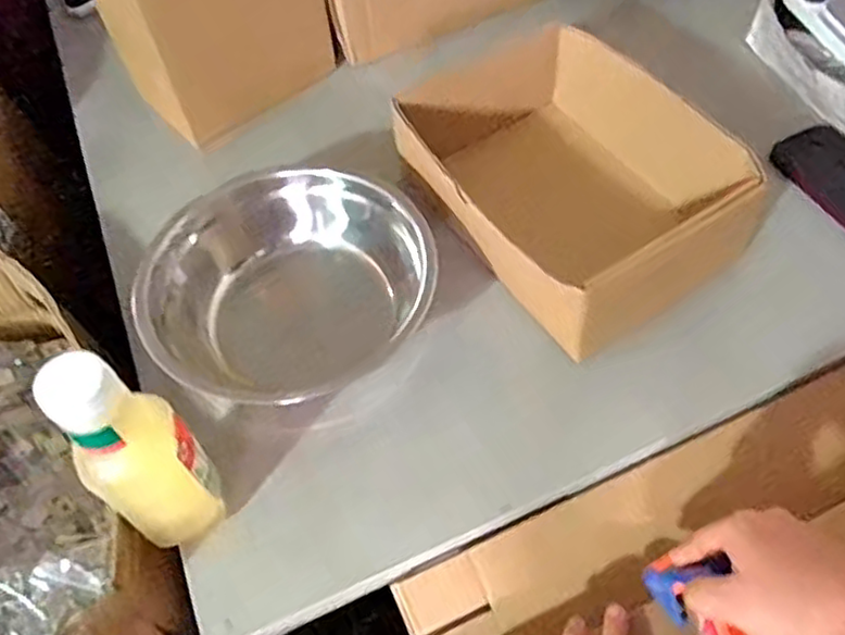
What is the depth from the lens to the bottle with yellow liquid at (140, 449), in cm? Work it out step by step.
Edges: (54, 356), (201, 536)
Real span parallel to the image plane ~ 15.5 cm
Span in pixels = sqrt((201 - 54)**2 + (536 - 356)**2) = 232 px
Focal length ~ 720 px
Distance = focal length * real span / span in pixels = 720 * 15.5 / 232 = 48.1 cm
